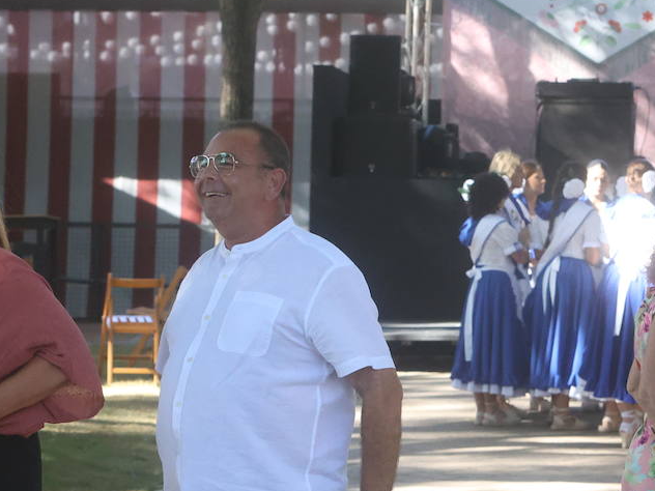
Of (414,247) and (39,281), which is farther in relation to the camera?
(414,247)

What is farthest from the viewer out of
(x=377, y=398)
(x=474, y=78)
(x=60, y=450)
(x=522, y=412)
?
(x=474, y=78)

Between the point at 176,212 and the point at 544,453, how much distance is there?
548 inches

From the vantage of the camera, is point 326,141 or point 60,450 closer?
point 60,450

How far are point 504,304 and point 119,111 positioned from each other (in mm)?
12851

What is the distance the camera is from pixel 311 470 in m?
4.25

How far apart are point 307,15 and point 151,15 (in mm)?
2046

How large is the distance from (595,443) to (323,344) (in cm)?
920

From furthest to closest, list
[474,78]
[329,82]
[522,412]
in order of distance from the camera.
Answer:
[474,78] → [329,82] → [522,412]

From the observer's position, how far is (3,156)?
1034 inches

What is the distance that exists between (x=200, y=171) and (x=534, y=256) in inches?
401

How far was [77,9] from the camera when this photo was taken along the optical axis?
85.9ft

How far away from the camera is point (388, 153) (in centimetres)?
1987

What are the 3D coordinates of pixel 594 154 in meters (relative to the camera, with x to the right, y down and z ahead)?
(2.94, -1.00, 21.62)

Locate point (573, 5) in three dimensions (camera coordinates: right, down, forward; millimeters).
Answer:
(2880, -2811, 22980)

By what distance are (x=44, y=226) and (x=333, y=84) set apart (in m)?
3.26

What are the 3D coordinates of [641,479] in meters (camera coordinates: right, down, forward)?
(0.93, 0.69, 5.79)

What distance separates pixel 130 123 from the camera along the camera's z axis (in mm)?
26176

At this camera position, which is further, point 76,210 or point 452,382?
point 76,210

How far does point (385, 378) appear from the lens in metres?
4.29

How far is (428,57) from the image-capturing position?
2239cm

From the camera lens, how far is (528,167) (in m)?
14.4

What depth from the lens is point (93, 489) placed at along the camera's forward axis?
10.9 meters
